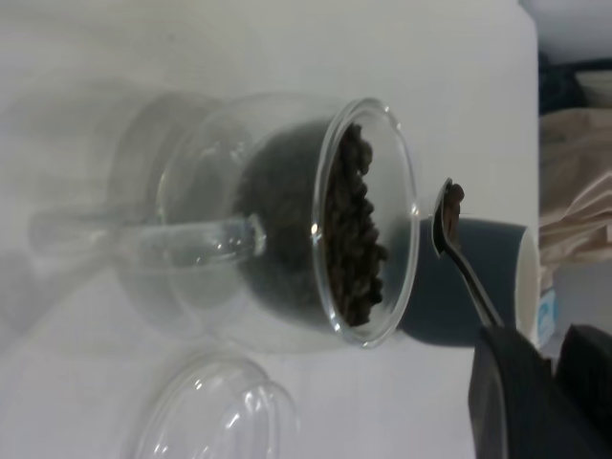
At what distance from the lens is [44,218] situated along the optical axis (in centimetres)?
18.6

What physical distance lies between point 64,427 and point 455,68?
1.501ft

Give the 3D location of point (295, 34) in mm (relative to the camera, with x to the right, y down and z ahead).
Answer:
(-9, -105, 307)

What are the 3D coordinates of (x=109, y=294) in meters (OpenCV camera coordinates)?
(-0.072, 0.020, 0.208)

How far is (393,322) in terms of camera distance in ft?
0.76

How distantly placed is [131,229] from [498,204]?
0.55 m

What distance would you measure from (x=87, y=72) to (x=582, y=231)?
1183mm

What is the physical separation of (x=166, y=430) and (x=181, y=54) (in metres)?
0.15

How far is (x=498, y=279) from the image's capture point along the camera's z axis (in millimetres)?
371

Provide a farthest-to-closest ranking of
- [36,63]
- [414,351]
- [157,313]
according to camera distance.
[414,351], [157,313], [36,63]

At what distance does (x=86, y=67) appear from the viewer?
198 millimetres

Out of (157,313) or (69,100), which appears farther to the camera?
(157,313)

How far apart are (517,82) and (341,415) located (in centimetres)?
55.6

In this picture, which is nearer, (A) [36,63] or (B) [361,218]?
(A) [36,63]

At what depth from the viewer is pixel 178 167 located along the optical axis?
23.5 centimetres

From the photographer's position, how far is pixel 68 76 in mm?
192

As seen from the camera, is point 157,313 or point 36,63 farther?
point 157,313

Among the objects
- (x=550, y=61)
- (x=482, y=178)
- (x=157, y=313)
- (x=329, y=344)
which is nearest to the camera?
(x=157, y=313)

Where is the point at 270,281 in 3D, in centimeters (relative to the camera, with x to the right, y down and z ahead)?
(-1.4, 1.5, 19.6)

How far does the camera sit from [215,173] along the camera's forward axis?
254mm

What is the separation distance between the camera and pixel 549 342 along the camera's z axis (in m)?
1.61

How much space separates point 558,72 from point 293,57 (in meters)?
0.92

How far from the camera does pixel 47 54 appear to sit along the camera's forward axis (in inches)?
7.29
